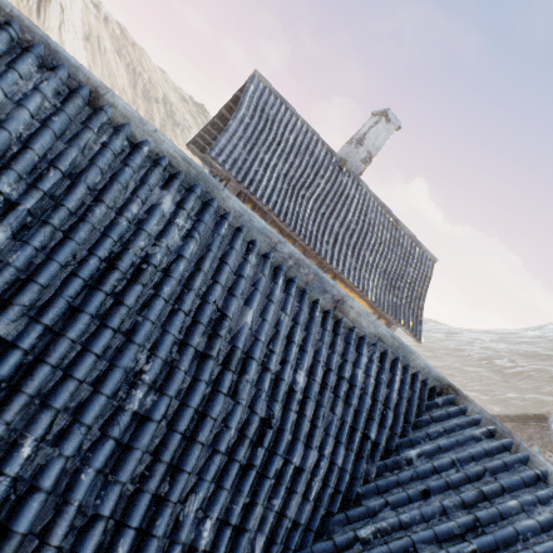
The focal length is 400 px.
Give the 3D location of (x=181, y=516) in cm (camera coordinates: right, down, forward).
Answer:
(-69, 173, 279)

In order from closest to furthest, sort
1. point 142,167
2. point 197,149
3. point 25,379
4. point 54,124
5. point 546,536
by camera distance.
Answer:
point 25,379 < point 54,124 < point 142,167 < point 546,536 < point 197,149

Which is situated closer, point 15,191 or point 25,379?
point 25,379

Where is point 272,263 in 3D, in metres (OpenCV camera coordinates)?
(-0.05, -0.12, 3.85)

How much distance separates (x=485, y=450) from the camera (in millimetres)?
4228

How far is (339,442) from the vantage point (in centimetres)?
389

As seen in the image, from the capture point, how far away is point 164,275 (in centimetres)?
304

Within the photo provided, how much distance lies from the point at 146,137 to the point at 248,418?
7.97ft

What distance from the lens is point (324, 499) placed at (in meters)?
3.65

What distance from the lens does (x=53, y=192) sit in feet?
8.67

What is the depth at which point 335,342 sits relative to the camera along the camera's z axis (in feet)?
13.6

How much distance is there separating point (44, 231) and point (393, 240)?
14413 mm

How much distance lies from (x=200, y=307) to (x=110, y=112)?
1.67 m

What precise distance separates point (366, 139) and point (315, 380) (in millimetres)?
12633

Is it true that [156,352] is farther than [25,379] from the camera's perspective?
Yes

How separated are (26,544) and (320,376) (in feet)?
8.71

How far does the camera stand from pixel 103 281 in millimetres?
2734

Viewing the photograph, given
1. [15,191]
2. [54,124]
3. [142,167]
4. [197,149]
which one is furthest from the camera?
[197,149]

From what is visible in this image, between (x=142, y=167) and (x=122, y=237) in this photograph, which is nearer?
(x=122, y=237)

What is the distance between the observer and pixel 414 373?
16.0 ft

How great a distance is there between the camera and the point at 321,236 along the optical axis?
1299 centimetres

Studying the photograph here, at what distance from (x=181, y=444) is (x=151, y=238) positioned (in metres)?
1.58

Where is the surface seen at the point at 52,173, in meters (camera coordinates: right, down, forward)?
(-1.55, -0.71, 2.62)
